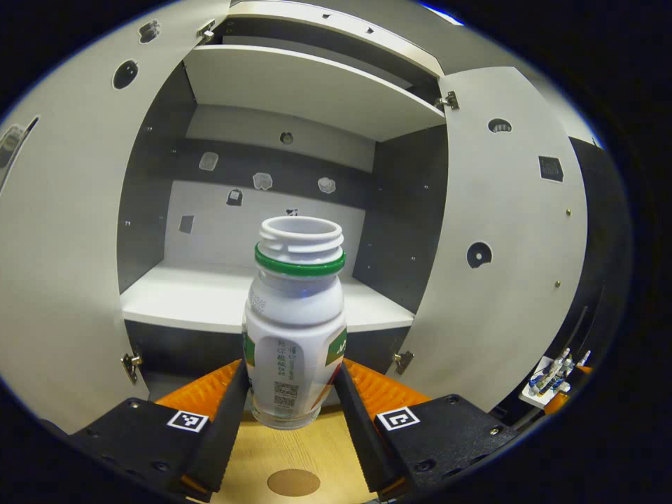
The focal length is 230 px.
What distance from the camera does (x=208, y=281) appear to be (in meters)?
0.36

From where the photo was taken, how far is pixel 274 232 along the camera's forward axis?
7.5cm

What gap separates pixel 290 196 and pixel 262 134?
0.20m

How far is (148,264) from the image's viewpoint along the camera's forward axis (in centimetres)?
31.0

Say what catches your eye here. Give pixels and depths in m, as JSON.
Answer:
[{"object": "grey cabinet", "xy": [219, 297], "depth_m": 0.310}]

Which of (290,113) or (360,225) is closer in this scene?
(290,113)

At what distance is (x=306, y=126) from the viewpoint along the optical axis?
0.50 m

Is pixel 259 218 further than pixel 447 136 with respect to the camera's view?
Yes

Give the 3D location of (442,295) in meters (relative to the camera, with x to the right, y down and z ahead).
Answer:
(0.182, 0.081, 0.344)

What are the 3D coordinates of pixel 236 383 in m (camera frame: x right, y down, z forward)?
(-0.050, 0.083, 0.094)

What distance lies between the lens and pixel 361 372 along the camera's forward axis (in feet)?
0.38

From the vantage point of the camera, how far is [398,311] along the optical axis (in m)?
0.42

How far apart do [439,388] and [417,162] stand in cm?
50.3

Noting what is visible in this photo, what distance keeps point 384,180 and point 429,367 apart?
49.3cm

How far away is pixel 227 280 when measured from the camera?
39.9cm

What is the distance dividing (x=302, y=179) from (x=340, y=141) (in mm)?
171

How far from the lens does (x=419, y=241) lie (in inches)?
16.88
